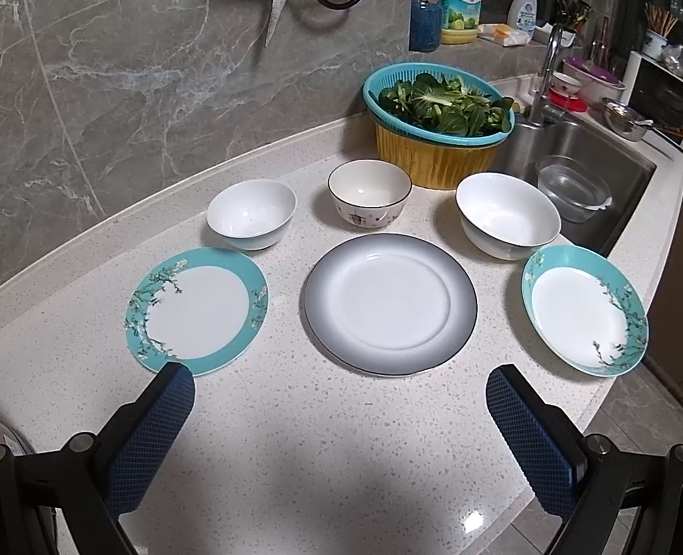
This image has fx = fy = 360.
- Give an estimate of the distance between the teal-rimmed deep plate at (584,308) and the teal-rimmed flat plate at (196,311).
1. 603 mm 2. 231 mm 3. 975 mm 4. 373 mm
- 1.
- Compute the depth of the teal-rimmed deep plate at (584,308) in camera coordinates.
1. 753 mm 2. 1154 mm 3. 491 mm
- 3.
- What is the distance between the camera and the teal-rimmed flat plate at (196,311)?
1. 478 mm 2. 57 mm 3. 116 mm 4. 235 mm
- 1.
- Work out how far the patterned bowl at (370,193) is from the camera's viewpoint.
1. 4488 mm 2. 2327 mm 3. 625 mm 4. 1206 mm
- 3.
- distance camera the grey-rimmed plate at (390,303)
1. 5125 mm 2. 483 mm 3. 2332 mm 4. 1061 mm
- 2.
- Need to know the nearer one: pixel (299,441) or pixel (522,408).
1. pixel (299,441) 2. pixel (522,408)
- 2.
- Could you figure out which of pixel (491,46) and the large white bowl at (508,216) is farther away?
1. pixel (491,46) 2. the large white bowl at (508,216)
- 1.
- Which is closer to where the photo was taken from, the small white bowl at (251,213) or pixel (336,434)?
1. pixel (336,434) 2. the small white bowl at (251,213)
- 1.
